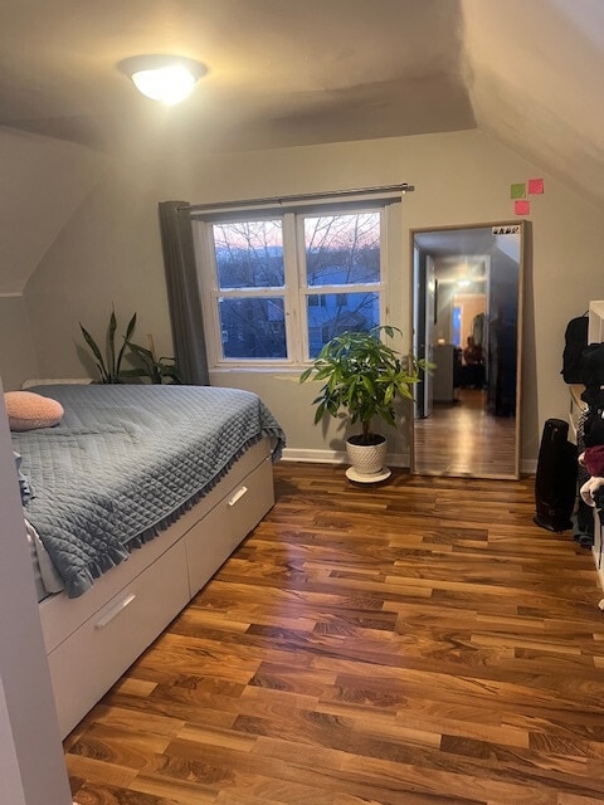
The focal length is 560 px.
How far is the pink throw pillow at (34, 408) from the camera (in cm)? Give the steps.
Edges: (6, 411), (63, 411)
Real span ≈ 27.2 cm
Span in pixels = 63 − 6 = 57 px
Distance = focal length × real span ÷ span in pixels = 560 × 27.2 ÷ 57 = 267.2 cm
